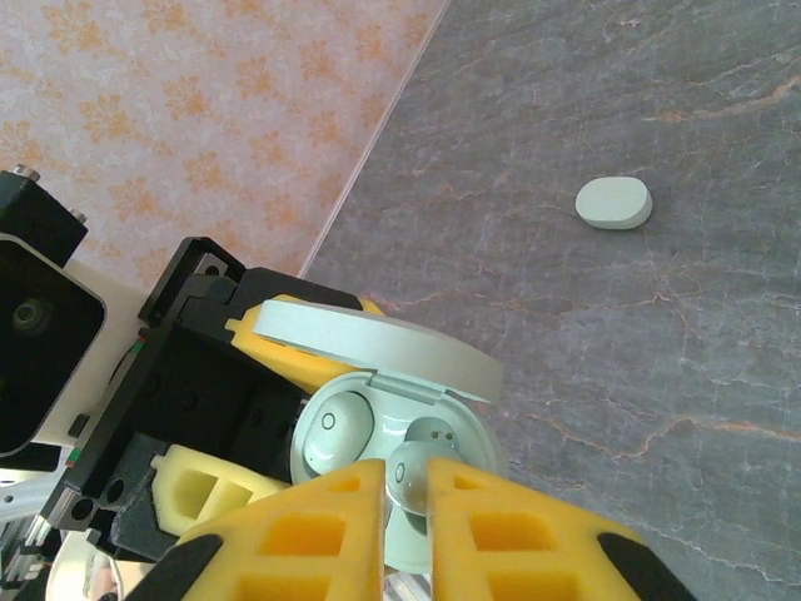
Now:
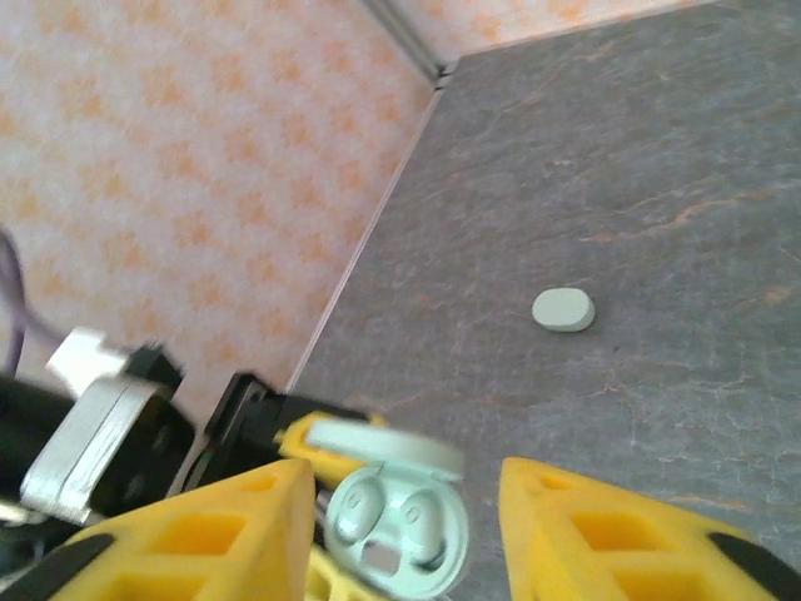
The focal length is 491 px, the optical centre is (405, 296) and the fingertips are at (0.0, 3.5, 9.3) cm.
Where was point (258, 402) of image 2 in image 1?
[212, 278]
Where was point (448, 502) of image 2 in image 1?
[467, 427]
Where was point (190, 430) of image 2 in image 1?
[97, 304]
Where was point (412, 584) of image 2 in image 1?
[406, 544]
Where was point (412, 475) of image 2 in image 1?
[415, 389]
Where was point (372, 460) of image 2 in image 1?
[359, 365]
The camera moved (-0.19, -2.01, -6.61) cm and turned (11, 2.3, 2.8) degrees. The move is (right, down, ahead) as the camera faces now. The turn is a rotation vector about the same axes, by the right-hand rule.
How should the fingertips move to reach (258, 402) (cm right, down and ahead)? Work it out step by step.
In image 1: (212, 278)
Lens distortion: small
Corrected for the turn = (212, 278) rotated by (-11, -2.3, -2.8) degrees = (188, 384)
Shift in x = 188 - 258 = -70 px
Pixels from centre = 188 - 405 = -217 px
Depth = (focal length * move right - pixels from centre * move ahead) / shift = (491 * (-0.19) - (-217) * (-6.61)) / (-70) = (-93.29 - 1434.37) / (-70) = -1527.66 / (-70) = 21.8 cm
Right of the camera = (x - centre x) * depth / focal length = (258 - 405) * 21.8 / 491 = -6.5 cm
Down from the camera = (y - centre y) * depth / focal length = (402 - 296) * 21.8 / 491 = 4.7 cm
Offset = (right, down, depth) - fingertips = (-6.5, 4.7, 21.8) - (0.0, 3.5, 9.3) = (-6.5, 1.2, 12.5) cm
Between the fingers? no
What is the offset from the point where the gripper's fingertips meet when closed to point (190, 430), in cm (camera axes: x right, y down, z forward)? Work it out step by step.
In image 1: (97, 304)
Lens distortion: small
Corrected for the turn = (97, 304) rotated by (-11, -2.3, -2.8) degrees = (64, 418)
Shift in x = 64 - 190 = -126 px
Pixels from centre = 64 - 405 = -341 px
Depth = (focal length * move right - pixels from centre * move ahead) / shift = (491 * (-0.19) - (-341) * (-6.61)) / (-126) = (-93.29 - 2254.01) / (-126) = -2347.3 / (-126) = 18.6 cm
Right of the camera = (x - centre x) * depth / focal length = (190 - 405) * 18.6 / 491 = -8.1 cm
Down from the camera = (y - centre y) * depth / focal length = (430 - 296) * 18.6 / 491 = 5.1 cm
Offset = (right, down, depth) - fingertips = (-8.1, 5.1, 18.6) - (0.0, 3.5, 9.3) = (-8.1, 1.6, 9.3) cm
Between the fingers? no
